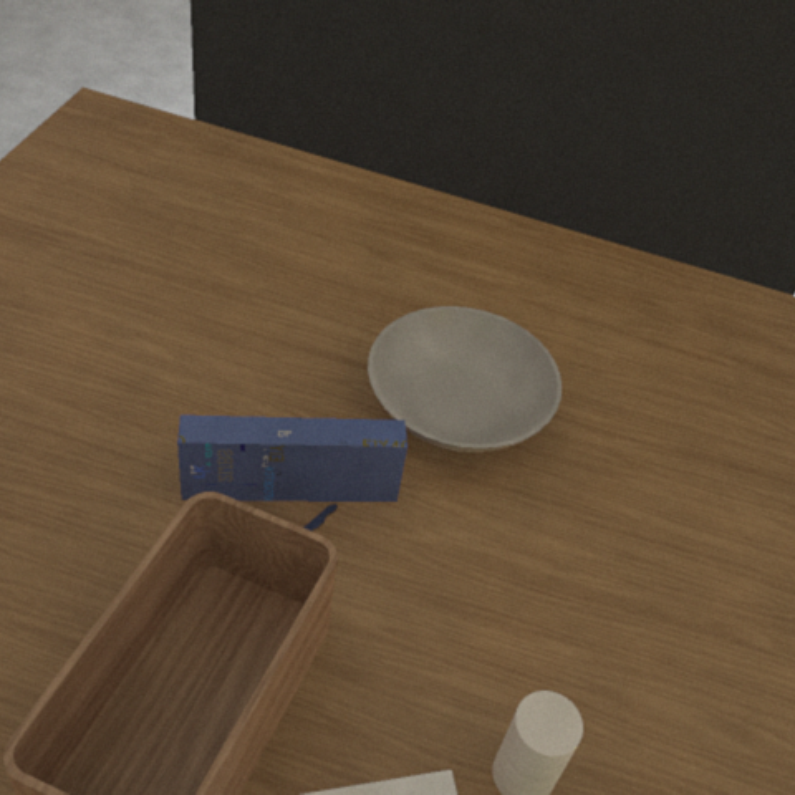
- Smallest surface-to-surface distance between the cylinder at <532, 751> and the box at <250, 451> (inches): 7.1
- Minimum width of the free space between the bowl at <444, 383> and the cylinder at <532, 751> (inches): 7.5
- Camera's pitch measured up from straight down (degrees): 43
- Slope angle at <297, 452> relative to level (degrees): 89
